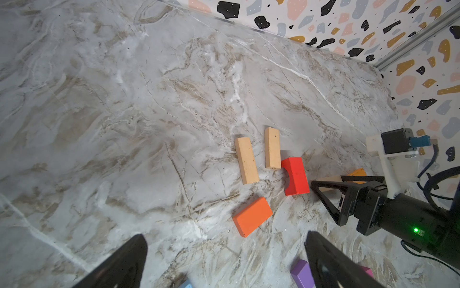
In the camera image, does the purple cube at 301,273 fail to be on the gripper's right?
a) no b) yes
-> a) no
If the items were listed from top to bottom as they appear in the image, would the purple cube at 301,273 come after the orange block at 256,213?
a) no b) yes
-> b) yes
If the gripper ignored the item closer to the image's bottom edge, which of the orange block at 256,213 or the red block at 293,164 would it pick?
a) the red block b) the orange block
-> a) the red block
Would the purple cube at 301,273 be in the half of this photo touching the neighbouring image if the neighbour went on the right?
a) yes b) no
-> a) yes
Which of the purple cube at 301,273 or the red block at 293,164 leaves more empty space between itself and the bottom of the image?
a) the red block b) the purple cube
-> a) the red block
